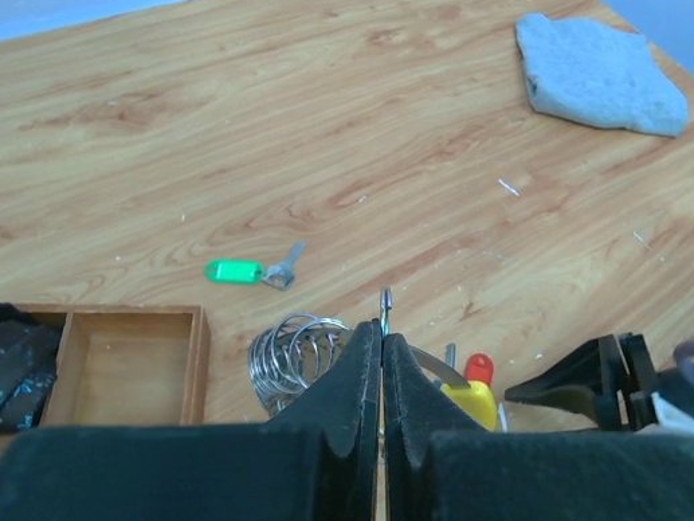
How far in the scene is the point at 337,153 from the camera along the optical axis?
1.766 feet

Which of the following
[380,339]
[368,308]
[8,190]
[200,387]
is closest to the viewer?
[380,339]

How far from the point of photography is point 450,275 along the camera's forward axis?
1.555 ft

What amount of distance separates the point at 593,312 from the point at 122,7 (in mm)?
608

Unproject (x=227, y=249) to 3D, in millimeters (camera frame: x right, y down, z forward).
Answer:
(-104, -10, 466)

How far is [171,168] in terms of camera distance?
50.7cm

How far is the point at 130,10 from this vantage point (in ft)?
2.043

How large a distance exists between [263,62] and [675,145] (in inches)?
19.47

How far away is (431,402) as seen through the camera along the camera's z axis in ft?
0.292

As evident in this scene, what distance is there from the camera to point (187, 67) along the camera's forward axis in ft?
1.908

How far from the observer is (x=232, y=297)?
0.442 metres

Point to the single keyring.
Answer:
(297, 352)

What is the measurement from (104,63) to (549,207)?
0.490 metres

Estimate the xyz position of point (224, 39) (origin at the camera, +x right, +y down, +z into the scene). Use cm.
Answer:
(-13.9, -25.1, 61.3)

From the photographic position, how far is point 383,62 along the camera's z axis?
622 millimetres

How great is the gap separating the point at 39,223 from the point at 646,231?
22.72 inches

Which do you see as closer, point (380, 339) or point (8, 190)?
point (380, 339)

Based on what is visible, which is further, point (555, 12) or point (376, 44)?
point (555, 12)
